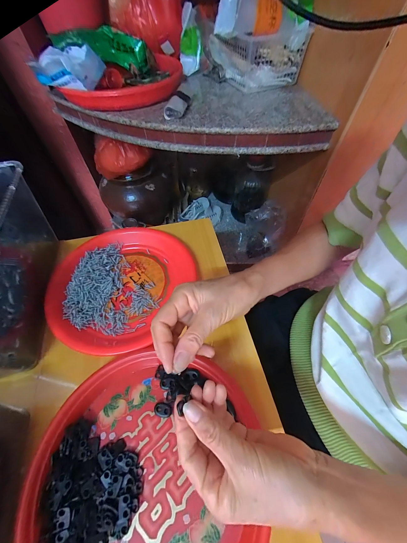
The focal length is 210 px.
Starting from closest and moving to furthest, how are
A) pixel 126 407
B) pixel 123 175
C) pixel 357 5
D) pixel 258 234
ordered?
1. pixel 126 407
2. pixel 357 5
3. pixel 123 175
4. pixel 258 234

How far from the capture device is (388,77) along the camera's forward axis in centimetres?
42.2

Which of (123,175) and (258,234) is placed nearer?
(123,175)

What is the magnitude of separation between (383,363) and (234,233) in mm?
900

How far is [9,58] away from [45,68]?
214 mm

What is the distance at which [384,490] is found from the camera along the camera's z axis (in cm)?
17.4

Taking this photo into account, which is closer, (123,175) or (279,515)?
(279,515)

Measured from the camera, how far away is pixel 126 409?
26.8 centimetres

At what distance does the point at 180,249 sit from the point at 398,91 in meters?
0.554

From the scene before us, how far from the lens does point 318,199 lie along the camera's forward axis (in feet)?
2.049

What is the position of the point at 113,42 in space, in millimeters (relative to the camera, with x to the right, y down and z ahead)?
(-237, -603, 566)

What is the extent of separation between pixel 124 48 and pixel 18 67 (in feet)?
0.980

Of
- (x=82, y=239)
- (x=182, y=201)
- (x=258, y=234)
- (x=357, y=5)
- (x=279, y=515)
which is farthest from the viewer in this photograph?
(x=182, y=201)

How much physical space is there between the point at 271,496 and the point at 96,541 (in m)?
0.188

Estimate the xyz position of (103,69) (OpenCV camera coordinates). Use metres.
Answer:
(-0.243, -0.489, 0.521)

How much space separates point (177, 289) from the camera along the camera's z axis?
0.747ft

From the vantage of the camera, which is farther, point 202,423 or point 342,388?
point 342,388

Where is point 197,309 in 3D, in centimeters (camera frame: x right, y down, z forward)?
(-0.6, 4.0, 22.2)

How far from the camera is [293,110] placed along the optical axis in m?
0.557

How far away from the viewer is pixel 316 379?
0.294 m

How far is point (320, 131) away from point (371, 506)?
64.7 centimetres

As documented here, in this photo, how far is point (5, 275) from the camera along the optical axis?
288mm

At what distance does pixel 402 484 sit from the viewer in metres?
0.181
